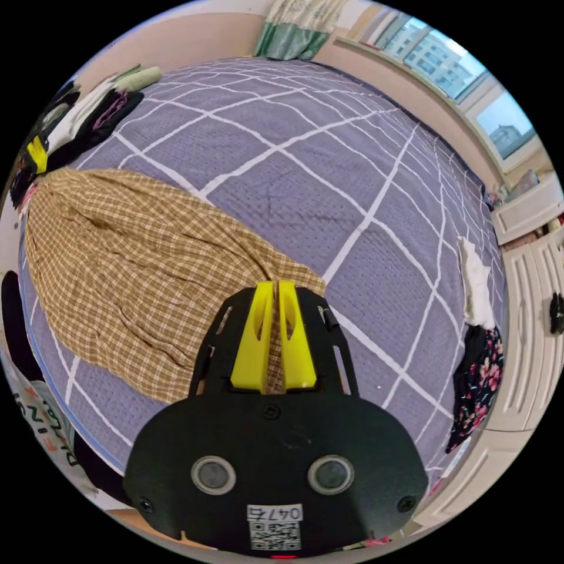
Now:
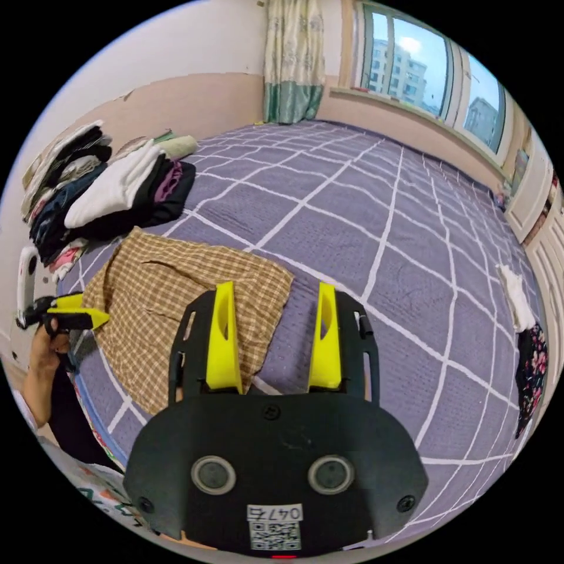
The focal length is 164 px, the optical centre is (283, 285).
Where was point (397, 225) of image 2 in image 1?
[314, 139]
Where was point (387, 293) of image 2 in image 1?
[241, 190]
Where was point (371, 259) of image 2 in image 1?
[243, 158]
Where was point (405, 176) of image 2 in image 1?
[374, 119]
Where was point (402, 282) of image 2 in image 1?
[274, 184]
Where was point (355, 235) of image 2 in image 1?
[241, 138]
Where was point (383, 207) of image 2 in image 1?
[308, 124]
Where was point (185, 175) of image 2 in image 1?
[128, 103]
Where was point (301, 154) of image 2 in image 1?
[255, 79]
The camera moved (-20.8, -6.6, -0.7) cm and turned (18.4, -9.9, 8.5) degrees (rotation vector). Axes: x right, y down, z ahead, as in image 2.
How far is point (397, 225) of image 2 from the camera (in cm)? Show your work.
In image 1: (314, 139)
Lens distortion: too large to triangulate
Depth ≈ 34.0 cm
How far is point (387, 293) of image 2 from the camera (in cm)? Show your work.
In image 1: (241, 190)
Lens distortion: too large to triangulate
Depth ≈ 24.5 cm
